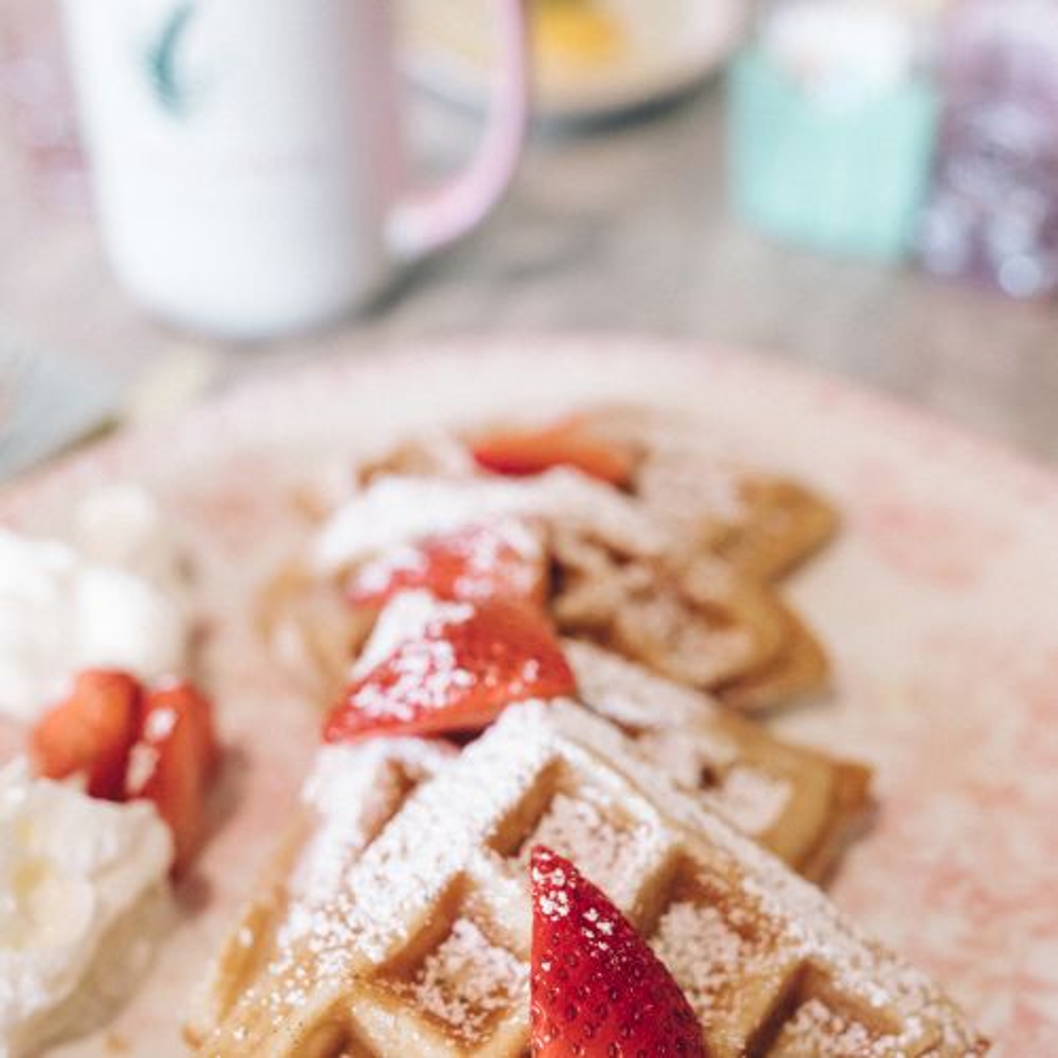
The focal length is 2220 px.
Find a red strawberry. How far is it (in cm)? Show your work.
Position in the image: (455, 673)
Edge pixels: (324, 724), (555, 637)
Size in the image = √((555 − 324)² + (724 − 637)²) = 247 px
Actual size ≈ 4.0 cm
Depth = focal length × actual size ÷ size in the image = 2220 × 4.0 ÷ 247 = 36.0 cm
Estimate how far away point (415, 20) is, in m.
0.660
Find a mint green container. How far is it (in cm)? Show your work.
Position in the image: (828, 161)
Edge pixels: (728, 115), (921, 202)
Size in the image = √((921 − 728)² + (202 − 115)²) = 212 px
Actual size ≈ 5.4 cm
Depth = focal length × actual size ÷ size in the image = 2220 × 5.4 ÷ 212 = 56.5 cm
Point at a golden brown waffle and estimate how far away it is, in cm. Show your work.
Position in the image: (701, 750)
Edge pixels: (392, 602), (858, 826)
Size in the image = √((858 − 392)² + (826 − 602)²) = 517 px
Actual size ≈ 8.8 cm
Depth = focal length × actual size ÷ size in the image = 2220 × 8.8 ÷ 517 = 37.8 cm
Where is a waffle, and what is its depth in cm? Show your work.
Position in the image: (589, 585)
Edge pixels: (314, 546), (800, 618)
Size in the image = √((800 − 314)² + (618 − 546)²) = 491 px
Actual size ≈ 9.0 cm
Depth = focal length × actual size ÷ size in the image = 2220 × 9.0 ÷ 491 = 40.7 cm
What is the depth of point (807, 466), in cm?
46.3
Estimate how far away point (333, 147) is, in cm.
49.3
